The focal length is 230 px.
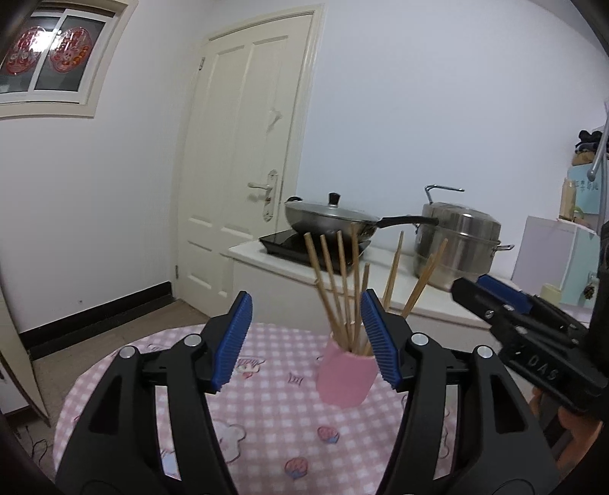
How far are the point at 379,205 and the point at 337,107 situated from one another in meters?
0.481

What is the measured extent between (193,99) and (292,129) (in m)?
0.857

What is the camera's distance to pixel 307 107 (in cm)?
100.0

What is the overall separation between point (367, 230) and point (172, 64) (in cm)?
165.2

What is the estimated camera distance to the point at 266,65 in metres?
1.048

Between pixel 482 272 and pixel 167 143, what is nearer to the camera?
pixel 482 272

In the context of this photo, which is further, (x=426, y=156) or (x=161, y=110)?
(x=161, y=110)

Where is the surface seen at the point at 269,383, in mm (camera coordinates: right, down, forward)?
(-56, 222, 299)

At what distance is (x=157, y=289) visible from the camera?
148.0 centimetres

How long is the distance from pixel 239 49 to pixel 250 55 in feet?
0.443

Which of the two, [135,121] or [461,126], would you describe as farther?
[135,121]

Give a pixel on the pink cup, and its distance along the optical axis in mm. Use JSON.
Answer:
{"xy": [345, 377], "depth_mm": 254}

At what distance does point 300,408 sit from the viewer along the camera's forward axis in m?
0.258

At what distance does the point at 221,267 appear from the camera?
4.428 ft

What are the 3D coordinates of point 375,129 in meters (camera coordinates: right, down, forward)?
(0.290, -0.446, 0.900)

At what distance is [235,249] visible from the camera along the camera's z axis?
2.233 ft

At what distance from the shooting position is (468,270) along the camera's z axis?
21.04 inches

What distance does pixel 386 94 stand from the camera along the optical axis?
85.1 centimetres

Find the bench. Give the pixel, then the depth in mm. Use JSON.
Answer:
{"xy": [267, 419], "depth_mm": 232}
